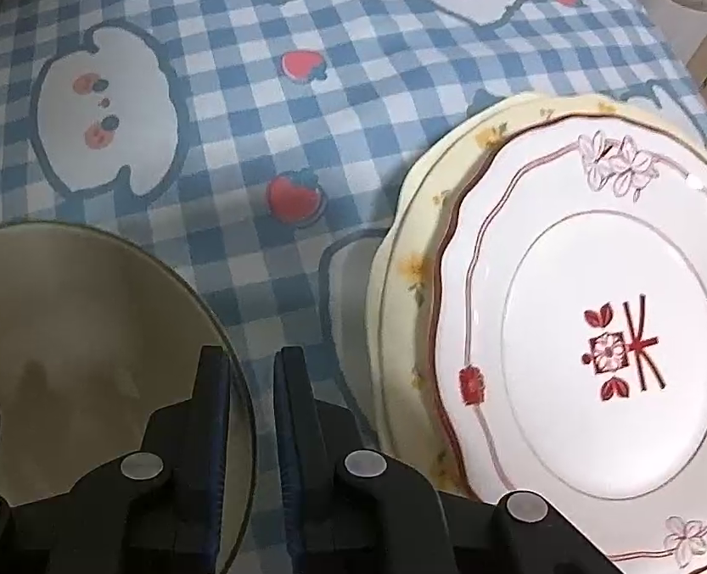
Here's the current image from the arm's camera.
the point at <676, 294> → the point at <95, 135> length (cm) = 27.7
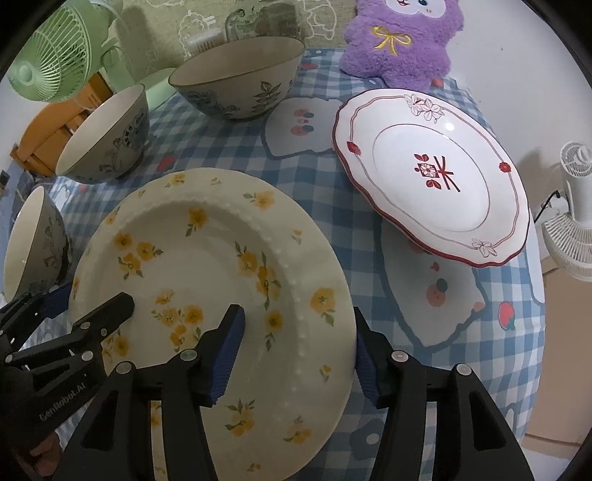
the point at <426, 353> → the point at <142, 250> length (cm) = 20.1
